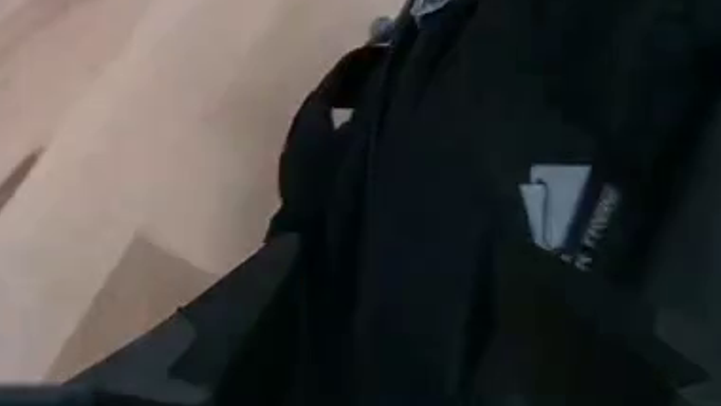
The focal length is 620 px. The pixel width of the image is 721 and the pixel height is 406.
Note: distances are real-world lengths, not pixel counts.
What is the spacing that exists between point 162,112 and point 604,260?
171 mm

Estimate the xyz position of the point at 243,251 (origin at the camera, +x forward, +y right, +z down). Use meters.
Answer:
(0.243, -0.046, 0.019)

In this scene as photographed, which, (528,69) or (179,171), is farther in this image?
(179,171)

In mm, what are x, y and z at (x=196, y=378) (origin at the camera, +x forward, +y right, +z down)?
(60, -16, 17)

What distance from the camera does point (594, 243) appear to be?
19.5cm

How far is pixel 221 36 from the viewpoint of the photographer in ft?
0.83

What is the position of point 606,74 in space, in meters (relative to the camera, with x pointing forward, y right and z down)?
(0.194, 0.078, -0.041)

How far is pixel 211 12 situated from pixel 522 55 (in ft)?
0.45

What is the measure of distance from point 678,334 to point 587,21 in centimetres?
14.3

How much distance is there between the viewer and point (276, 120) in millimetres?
256

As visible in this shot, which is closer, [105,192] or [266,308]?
[266,308]

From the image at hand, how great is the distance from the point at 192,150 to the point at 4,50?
0.261 ft

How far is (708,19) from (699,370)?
6.89 inches

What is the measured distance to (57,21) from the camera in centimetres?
23.4

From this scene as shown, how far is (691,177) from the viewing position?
0.648 feet

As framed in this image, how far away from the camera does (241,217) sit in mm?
245

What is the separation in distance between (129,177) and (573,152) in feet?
0.53

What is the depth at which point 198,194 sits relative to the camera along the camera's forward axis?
0.24 meters

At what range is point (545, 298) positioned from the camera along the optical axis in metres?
0.09

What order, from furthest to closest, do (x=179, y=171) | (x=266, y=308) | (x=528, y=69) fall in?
(x=179, y=171), (x=528, y=69), (x=266, y=308)

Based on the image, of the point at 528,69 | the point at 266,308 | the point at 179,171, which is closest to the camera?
the point at 266,308

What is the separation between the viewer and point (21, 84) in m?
0.23

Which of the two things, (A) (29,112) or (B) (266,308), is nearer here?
(B) (266,308)
